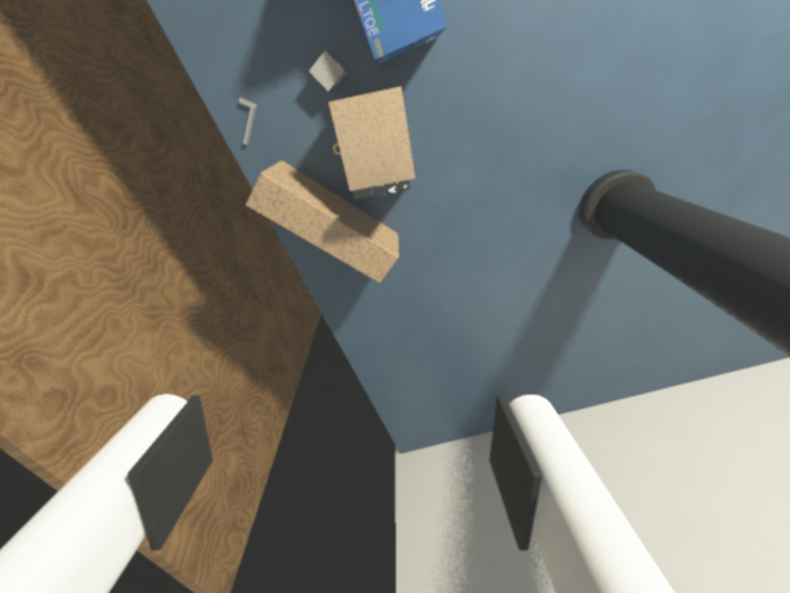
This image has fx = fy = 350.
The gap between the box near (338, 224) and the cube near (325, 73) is 10.3 cm.
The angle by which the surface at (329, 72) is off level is 0 degrees.
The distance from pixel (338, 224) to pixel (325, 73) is 16.1 cm.
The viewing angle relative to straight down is 30 degrees.
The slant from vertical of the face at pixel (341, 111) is 90 degrees.
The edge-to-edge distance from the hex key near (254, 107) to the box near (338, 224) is 4.3 cm.
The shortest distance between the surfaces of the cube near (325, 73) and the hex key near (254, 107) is 7.8 cm.
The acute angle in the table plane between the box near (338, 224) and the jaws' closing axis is 33 degrees.
